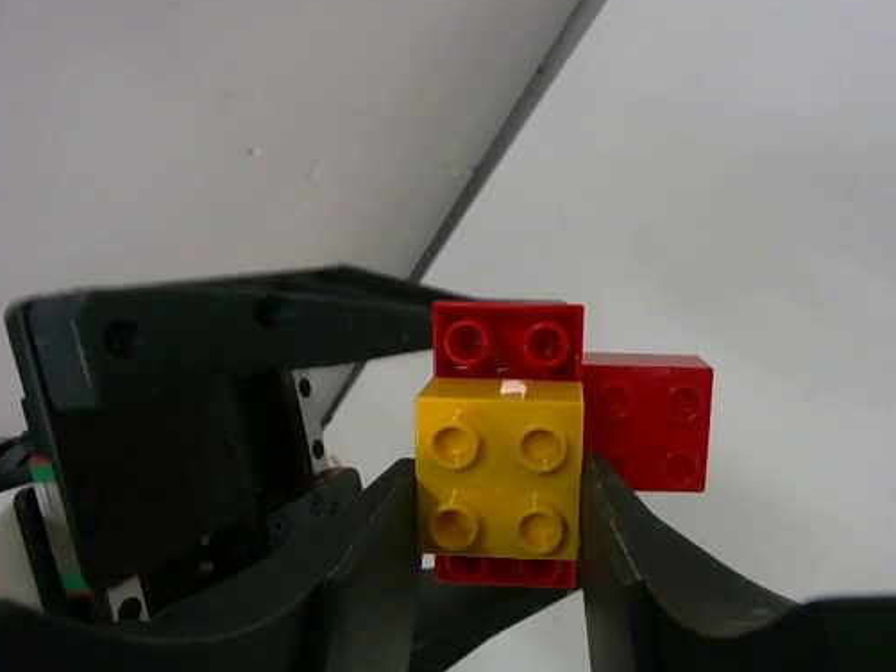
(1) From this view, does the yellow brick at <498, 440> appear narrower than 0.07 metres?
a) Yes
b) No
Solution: a
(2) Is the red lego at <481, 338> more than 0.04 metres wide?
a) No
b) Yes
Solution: a
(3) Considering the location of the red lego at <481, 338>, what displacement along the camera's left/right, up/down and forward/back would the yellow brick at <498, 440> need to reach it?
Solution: Left 0.004 metres; up 0.020 metres; forward 0.014 metres.
